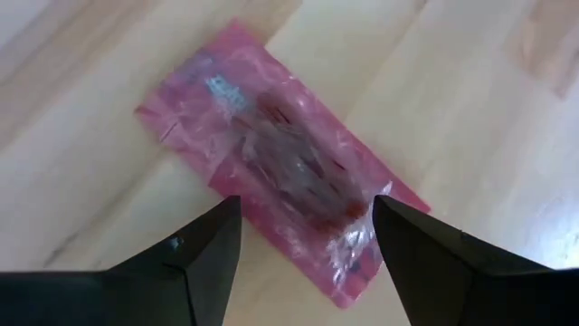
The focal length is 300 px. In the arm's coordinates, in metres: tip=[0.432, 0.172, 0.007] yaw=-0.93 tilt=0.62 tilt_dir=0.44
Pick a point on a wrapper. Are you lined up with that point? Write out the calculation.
Wrapper: pixel (230, 111)
Spot straight below the gripper: (311, 213)
Offset right in the image ≈ -0.034 m
Offset up in the image ≈ 0.039 m
Image right, in the arm's axes = (cos(yaw), sin(yaw)) = (cos(-0.93), sin(-0.93)) = (0.598, -0.802)
Image up, in the arm's axes = (-sin(yaw), cos(yaw)) = (0.802, 0.598)
Move = offset right × image right + offset up × image up = -0.034 × (0.598, -0.802) + 0.039 × (0.802, 0.598) = (0.011, 0.051) m
Target = tip + move = (0.432, 0.172) + (0.011, 0.051) = (0.443, 0.223) m
Length of the move = √(0.011² + 0.051²) = 0.052 m
Lined up (within 0.02 m)? 0.052 ≥ 0.02, so no
